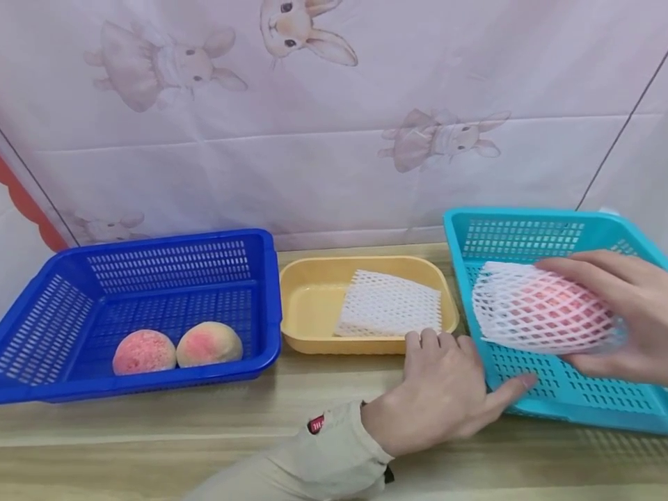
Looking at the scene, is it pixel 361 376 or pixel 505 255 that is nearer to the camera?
pixel 361 376

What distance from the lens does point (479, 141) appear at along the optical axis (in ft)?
1.81

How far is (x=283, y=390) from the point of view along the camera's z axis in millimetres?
422

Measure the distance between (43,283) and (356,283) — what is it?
0.46 m

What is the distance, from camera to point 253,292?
1.812 ft

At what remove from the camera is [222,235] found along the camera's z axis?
1.726 ft

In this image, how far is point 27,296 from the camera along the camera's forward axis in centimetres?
42.0

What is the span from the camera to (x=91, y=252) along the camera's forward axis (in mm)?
504

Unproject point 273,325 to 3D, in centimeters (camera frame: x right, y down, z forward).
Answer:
(-7.1, 9.7, 38.2)

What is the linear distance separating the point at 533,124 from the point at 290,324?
0.50 meters

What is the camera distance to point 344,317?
18.33 inches

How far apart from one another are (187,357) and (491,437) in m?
0.36

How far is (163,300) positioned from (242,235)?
0.603 feet

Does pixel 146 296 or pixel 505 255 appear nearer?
pixel 146 296

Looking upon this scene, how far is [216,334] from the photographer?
403mm

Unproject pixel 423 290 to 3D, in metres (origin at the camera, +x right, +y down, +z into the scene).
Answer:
(0.125, 0.063, 0.485)

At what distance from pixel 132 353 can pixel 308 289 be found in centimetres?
25.5

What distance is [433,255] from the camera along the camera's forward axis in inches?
25.61

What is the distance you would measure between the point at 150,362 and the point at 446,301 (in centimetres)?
38.8

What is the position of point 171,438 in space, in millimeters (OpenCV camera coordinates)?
(-190, 245, 374)
